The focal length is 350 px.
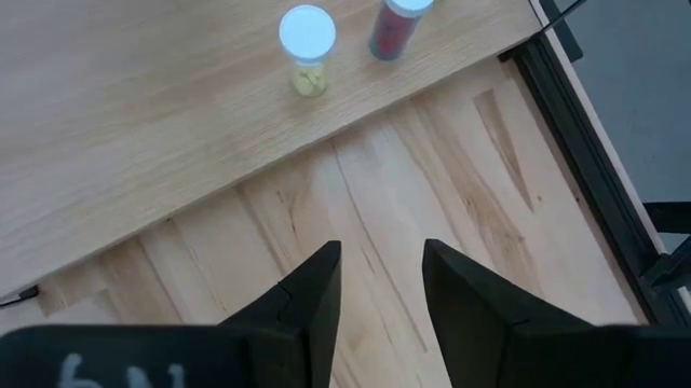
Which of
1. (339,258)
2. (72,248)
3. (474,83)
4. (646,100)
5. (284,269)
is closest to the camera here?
(339,258)

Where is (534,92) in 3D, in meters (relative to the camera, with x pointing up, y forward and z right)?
(0.084, 0.283, 0.148)

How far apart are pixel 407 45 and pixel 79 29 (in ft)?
0.670

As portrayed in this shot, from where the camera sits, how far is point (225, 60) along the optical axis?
0.219 m

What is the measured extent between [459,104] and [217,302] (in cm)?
24.0

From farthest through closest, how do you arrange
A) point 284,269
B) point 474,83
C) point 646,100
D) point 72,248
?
point 646,100
point 474,83
point 284,269
point 72,248

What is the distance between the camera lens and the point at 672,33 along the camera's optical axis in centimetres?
127.6

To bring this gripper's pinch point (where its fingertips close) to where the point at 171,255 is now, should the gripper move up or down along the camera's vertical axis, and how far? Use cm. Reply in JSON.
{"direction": "down", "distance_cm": 2.6}

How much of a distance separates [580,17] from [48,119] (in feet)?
5.122

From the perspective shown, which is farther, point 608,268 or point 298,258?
point 608,268

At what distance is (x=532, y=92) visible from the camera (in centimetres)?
28.5

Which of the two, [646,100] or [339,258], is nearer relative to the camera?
[339,258]

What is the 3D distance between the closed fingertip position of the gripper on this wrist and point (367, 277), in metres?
0.162

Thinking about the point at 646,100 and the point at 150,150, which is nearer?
the point at 150,150

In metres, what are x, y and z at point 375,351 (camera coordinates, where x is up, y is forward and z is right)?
(-0.118, 0.263, 0.017)

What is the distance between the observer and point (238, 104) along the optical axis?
0.716ft

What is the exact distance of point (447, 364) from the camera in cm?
8.5

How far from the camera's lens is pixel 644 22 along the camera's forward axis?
1.269 m

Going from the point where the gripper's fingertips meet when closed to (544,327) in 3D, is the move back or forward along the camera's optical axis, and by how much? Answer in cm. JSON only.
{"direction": "back", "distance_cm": 5.2}

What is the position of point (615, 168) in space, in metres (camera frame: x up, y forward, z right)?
(0.021, 0.279, 0.212)

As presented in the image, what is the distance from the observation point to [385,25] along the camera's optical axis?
7.54 inches

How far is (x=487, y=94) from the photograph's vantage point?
0.932 feet

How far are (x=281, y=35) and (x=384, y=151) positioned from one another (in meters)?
0.132

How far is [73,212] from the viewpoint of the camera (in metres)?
0.205

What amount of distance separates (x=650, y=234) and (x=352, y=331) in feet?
0.805

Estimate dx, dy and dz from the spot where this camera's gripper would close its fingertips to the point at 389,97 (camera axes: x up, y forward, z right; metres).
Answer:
(0.082, 0.120, 0.013)

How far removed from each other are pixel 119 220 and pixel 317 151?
0.137m
